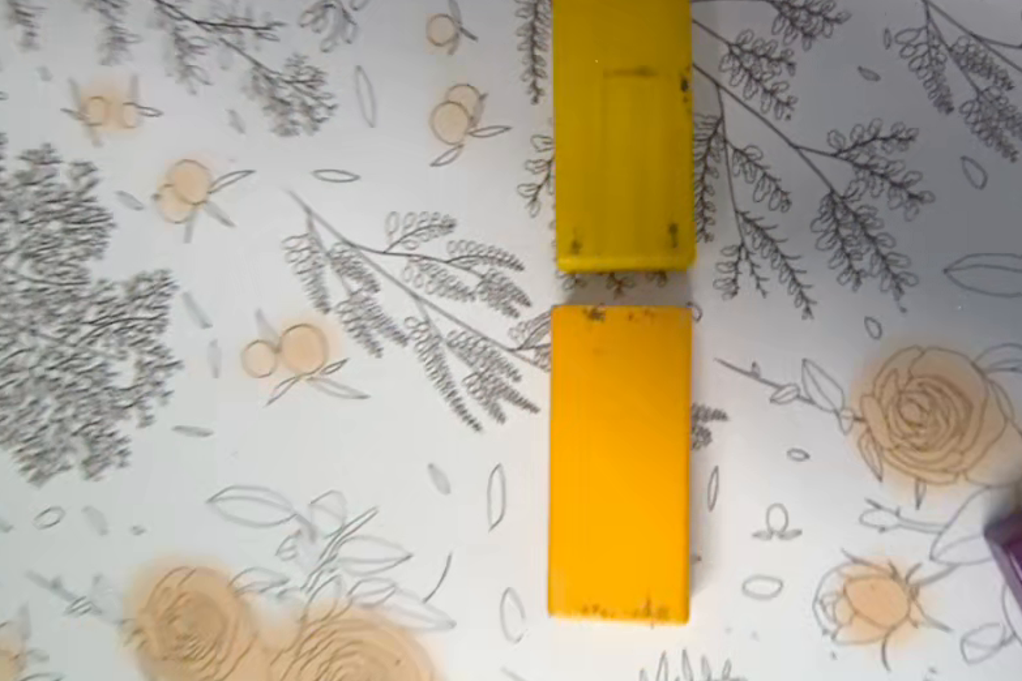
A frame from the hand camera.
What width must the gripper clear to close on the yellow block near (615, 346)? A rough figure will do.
0.03 m
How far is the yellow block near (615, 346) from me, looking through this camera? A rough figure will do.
0.18 m
